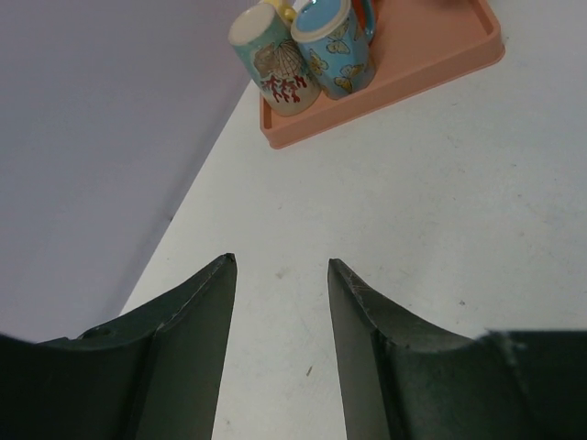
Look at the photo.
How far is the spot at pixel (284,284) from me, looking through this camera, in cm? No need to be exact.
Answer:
48 centimeters.
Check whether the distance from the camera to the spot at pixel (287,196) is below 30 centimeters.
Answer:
No.
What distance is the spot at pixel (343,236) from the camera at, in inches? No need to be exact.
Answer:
18 inches.
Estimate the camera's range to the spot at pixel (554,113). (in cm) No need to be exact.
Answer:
40 centimeters.
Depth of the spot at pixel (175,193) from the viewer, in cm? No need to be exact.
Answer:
65 centimeters.
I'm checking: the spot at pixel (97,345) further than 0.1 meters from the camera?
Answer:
No.
